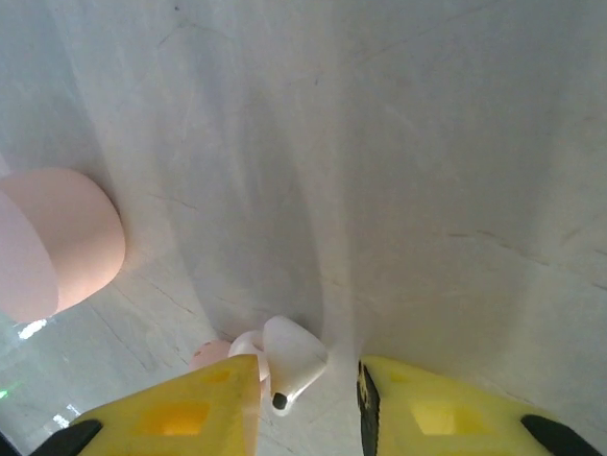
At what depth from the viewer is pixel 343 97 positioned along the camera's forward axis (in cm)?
7.1

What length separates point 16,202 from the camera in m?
0.10

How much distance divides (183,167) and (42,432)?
0.814 feet

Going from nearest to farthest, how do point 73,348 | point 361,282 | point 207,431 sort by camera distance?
point 207,431, point 361,282, point 73,348

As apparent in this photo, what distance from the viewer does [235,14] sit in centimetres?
7.5

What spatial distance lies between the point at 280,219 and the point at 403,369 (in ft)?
0.13

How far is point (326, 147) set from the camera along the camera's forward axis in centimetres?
7.6

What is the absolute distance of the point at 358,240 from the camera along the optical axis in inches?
3.17

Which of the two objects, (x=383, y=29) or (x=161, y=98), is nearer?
(x=383, y=29)

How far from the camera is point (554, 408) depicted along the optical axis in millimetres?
73

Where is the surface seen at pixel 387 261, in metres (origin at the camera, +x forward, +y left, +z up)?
(0.079, -0.016, -0.006)

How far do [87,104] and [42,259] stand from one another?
0.136 ft

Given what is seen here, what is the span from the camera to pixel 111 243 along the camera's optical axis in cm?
11.5

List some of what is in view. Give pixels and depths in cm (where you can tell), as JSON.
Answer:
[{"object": "loose white earbud", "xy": [292, 359], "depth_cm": 9.3}, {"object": "pink earbud", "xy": [216, 355]}, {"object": "pink case", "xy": [47, 241], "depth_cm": 9.9}]

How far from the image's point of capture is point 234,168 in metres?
0.09

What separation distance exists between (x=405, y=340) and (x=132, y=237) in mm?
82

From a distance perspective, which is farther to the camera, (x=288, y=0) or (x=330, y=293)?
(x=330, y=293)

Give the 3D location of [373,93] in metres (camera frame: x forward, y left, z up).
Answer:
(0.068, -0.012, 0.022)
